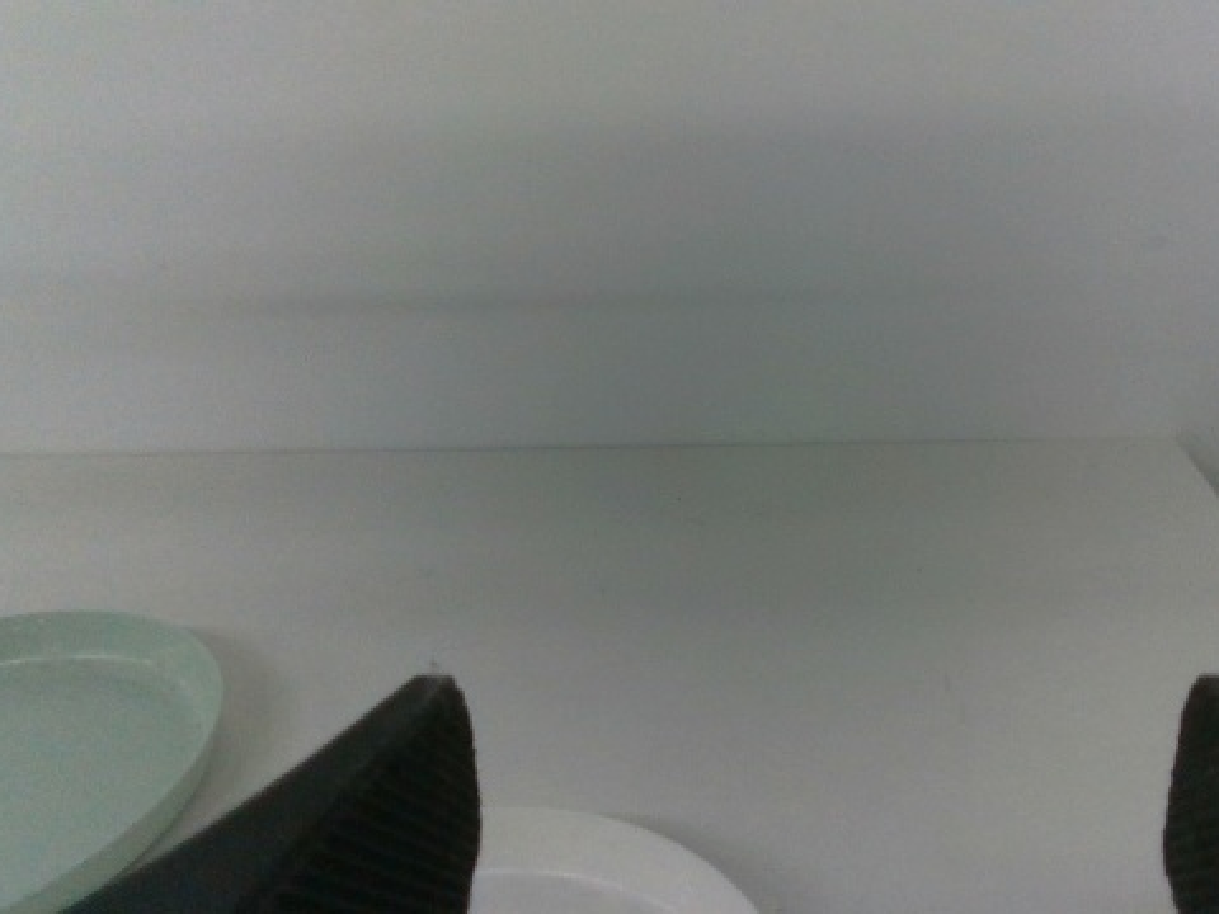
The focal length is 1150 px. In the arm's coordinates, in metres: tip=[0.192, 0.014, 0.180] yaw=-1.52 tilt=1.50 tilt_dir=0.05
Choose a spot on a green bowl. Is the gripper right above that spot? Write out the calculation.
Green bowl: at (54, 724)
Going straight down, the gripper lands: below the image
Offset right in the image ≈ -0.270 m
Offset up in the image ≈ 0.254 m
Image right, in the arm's axes = (cos(yaw), sin(yaw)) = (cos(-1.52), sin(-1.52)) = (0.051, -0.999)
Image up, in the arm's axes = (-sin(yaw), cos(yaw)) = (0.999, 0.051)
Move = offset right × image right + offset up × image up = -0.270 × (0.051, -0.999) + 0.254 × (0.999, 0.051) = (0.240, 0.283) m
Goal = tip + move = (0.192, 0.014) + (0.240, 0.283) = (0.432, 0.297) m
Distance to move = √(0.240² + 0.283²) = 0.371 m
Lined up (within 0.02 m)? 0.371 ≥ 0.02, so no
